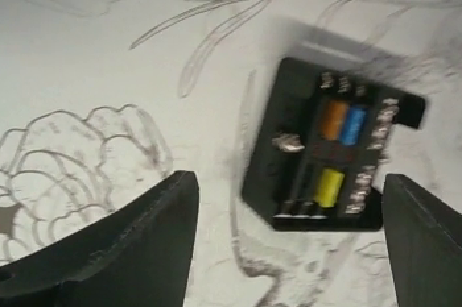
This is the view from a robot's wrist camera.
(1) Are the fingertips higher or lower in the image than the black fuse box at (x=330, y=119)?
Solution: lower
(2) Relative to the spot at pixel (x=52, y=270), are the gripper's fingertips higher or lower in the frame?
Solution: higher
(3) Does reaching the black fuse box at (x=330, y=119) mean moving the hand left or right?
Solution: right
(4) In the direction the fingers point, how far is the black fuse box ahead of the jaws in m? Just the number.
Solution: 0.086
